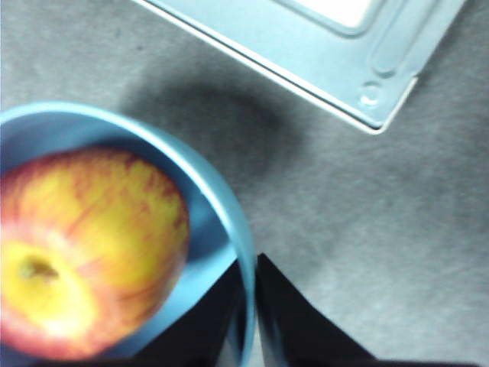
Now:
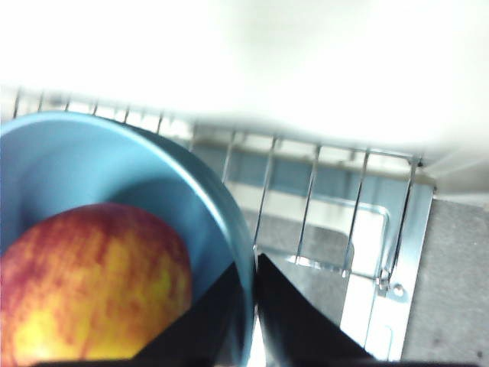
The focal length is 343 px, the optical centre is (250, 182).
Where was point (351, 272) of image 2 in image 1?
out of view
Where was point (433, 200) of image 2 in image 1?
out of view
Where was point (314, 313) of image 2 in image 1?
on the gripper
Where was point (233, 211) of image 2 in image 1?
moved
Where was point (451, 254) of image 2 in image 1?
out of view
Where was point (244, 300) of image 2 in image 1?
on the gripper
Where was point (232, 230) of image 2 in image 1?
moved
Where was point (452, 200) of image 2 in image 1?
out of view
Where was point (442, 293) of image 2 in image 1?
out of view
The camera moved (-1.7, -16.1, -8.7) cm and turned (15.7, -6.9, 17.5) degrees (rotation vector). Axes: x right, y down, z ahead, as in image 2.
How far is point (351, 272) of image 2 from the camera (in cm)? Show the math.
In image 1: out of view, so can't triangulate
Depth ≈ 23.1 cm
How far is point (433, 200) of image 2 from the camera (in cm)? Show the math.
In image 1: out of view, so can't triangulate
Depth ≈ 21.7 cm
